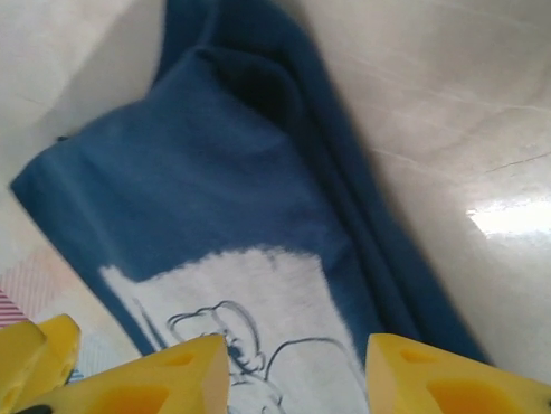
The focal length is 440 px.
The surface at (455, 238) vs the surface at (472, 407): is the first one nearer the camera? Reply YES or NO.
NO.
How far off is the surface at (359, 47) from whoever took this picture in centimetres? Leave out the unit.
11.1
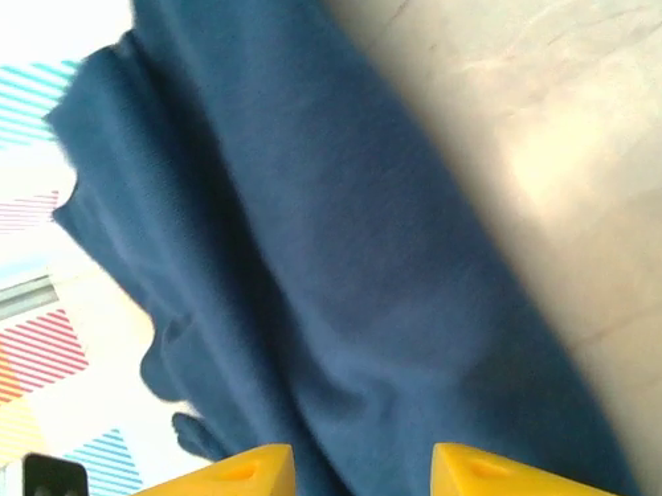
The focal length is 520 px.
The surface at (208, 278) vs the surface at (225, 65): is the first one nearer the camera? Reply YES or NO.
NO.
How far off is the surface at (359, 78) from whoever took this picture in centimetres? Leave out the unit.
9.6
